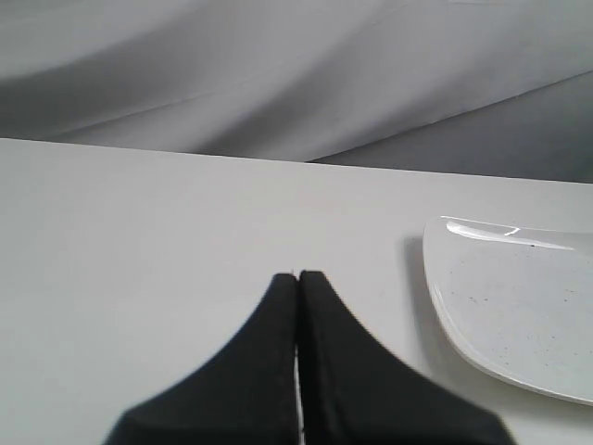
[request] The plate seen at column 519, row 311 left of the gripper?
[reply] No
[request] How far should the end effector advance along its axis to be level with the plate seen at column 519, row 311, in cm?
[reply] The along-axis distance from the fingertips to the plate seen at column 519, row 311 works out to 23.6 cm.
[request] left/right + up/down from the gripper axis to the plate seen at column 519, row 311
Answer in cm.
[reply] The sideways and vertical offset from the gripper's axis to the plate seen at column 519, row 311 is 19.0 cm right and 15.4 cm down.
